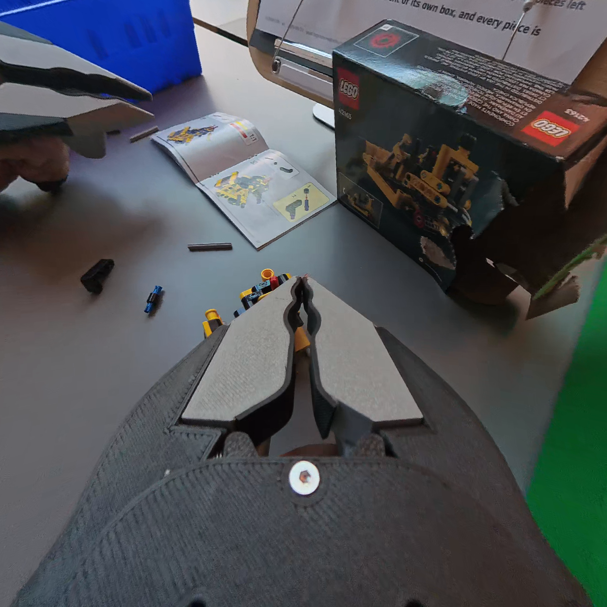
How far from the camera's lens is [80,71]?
20.0 centimetres

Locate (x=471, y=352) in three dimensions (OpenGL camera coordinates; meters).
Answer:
(0.123, -0.035, -0.186)

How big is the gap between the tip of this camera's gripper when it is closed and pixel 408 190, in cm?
10.1

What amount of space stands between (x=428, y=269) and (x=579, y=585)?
0.199 meters

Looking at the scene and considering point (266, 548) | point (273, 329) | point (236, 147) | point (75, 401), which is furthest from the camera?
point (236, 147)

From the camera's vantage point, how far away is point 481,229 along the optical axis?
0.445 feet

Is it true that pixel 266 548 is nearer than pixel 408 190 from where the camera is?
Yes

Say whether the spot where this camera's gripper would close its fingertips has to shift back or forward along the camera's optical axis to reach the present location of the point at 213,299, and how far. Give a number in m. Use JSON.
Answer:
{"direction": "forward", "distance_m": 0.057}

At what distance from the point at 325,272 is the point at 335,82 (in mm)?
131

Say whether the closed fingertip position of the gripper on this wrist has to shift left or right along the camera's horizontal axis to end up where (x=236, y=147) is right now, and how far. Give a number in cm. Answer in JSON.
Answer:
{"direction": "left", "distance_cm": 7.6}

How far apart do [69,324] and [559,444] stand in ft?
1.108

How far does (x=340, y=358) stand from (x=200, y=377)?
0.043 m

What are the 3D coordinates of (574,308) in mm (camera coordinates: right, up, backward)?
(214, -4, -201)

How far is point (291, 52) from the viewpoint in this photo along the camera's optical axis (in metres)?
0.250

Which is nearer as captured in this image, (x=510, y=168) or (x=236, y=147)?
(x=510, y=168)

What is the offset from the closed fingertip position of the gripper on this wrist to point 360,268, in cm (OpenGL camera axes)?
(5.0, 1.7, -7.0)

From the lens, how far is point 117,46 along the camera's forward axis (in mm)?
317

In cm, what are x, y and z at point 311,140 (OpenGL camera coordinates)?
(1.0, 20.4, -31.8)

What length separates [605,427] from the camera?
12.2cm

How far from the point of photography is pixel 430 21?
0.618ft

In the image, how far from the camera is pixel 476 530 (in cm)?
4.3

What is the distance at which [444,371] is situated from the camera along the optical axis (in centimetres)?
17.9

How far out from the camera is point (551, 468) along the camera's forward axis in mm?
137

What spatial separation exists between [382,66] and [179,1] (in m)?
0.387

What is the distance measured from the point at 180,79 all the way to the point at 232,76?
0.079 meters

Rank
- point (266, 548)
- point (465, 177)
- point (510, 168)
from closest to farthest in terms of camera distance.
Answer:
point (266, 548)
point (510, 168)
point (465, 177)
